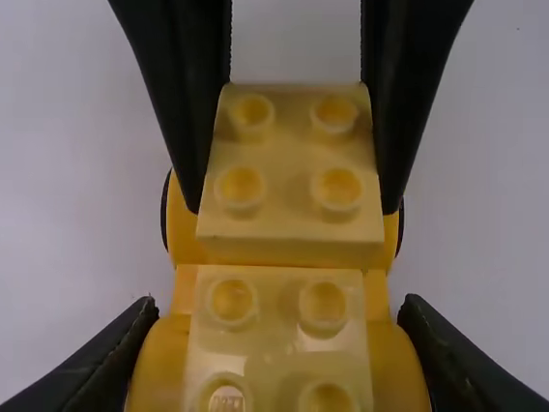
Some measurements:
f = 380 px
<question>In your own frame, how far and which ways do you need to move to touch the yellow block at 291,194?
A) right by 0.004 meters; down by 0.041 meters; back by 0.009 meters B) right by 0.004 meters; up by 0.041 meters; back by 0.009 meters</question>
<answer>B</answer>
